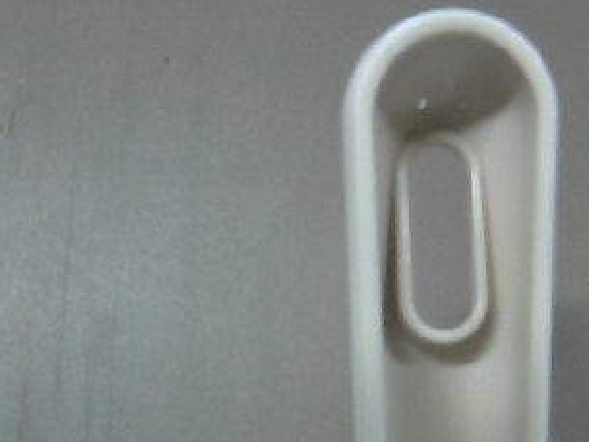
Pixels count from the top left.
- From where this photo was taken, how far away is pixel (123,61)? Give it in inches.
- 10.1 inches
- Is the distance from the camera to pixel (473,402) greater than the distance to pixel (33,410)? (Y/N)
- N
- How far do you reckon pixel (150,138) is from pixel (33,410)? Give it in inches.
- 3.0 inches
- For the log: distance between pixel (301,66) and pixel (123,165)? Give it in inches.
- 2.2 inches
